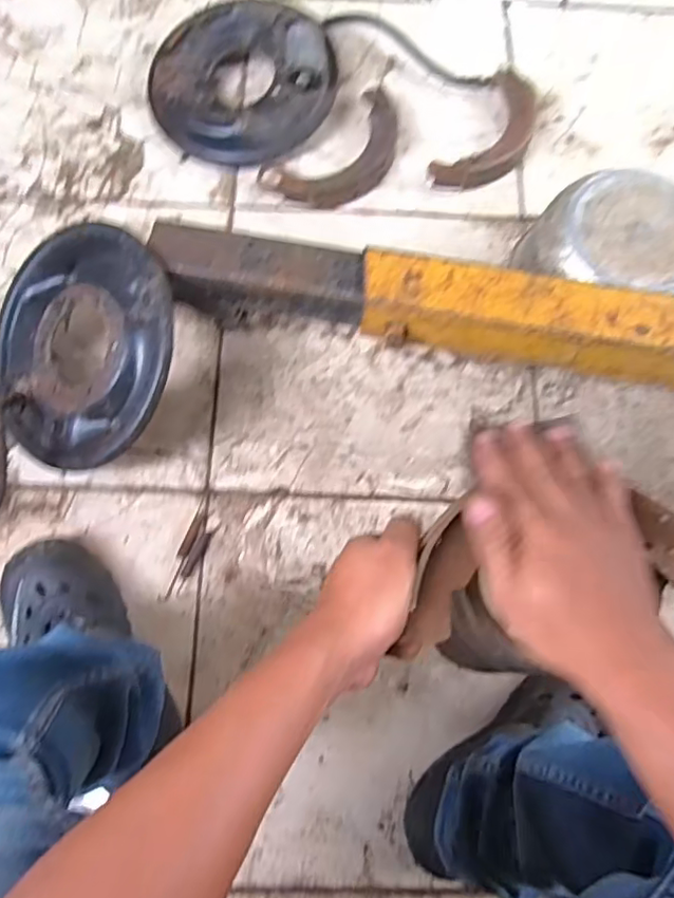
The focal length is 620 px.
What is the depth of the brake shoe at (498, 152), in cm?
89.4
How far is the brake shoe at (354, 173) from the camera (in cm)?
86.6
